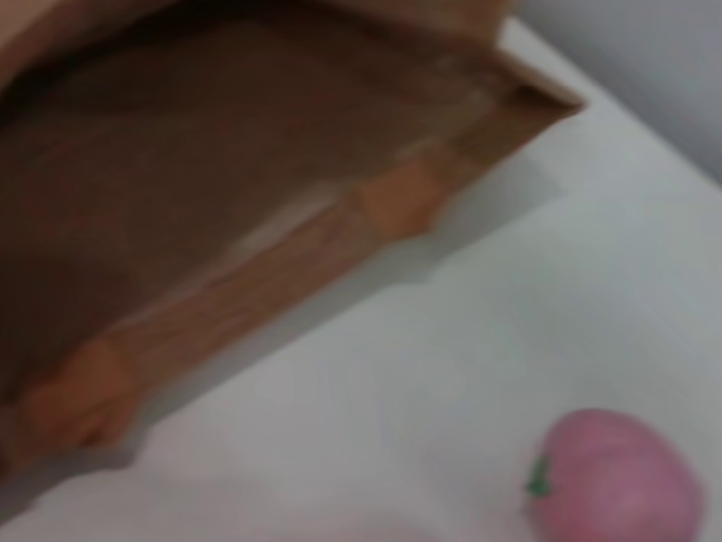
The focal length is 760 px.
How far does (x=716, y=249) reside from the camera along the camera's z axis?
0.41 m

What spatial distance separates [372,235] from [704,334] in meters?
0.17

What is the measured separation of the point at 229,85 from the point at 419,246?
0.428ft

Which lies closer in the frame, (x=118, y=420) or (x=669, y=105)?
(x=118, y=420)

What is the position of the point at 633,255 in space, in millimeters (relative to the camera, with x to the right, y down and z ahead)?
(142, -8, 395)

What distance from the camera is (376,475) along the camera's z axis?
0.31 metres

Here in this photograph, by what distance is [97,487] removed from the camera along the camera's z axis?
0.971 ft

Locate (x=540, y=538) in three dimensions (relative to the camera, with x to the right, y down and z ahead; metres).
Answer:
(0.073, 0.109, 0.311)

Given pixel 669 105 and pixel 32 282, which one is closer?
pixel 32 282

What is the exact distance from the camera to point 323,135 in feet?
1.27

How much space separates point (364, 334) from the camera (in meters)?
0.35

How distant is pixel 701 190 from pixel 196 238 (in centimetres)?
28.0

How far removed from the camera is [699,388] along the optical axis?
1.181ft

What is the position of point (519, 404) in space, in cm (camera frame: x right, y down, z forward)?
(7.1, 6.0, 34.0)

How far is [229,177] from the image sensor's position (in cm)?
36.7

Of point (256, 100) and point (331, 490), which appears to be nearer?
point (331, 490)

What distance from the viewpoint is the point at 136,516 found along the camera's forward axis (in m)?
0.29

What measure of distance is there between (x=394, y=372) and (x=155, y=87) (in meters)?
0.19

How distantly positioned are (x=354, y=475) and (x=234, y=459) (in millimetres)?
49

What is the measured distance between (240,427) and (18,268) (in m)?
0.11

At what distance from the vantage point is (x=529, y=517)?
1.032ft
